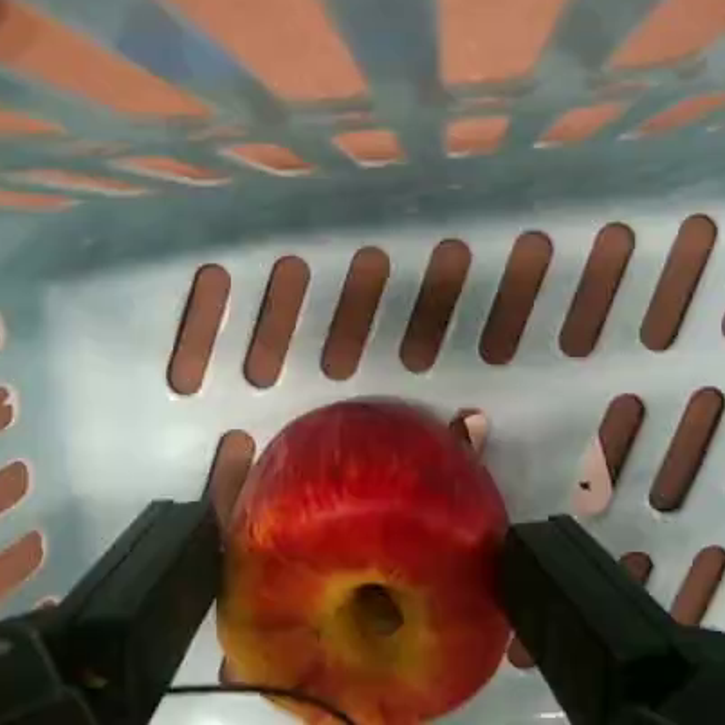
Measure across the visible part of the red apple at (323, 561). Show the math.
Physical size ≈ 5.3 cm
Edge pixels: (224, 561), (495, 561)
Size in the image = 495 - 224 = 271 px
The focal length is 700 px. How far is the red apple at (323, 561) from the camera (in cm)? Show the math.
Distance from the camera = focal length · physical size / size in the image = 700 · 5.3 / 271 = 13.7 cm
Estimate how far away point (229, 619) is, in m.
0.136
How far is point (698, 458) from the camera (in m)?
0.193
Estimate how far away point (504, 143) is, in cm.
15.3
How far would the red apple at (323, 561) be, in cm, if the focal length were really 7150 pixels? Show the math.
Distance from the camera = focal length · physical size / size in the image = 7150 · 5.3 / 271 = 139.8 cm
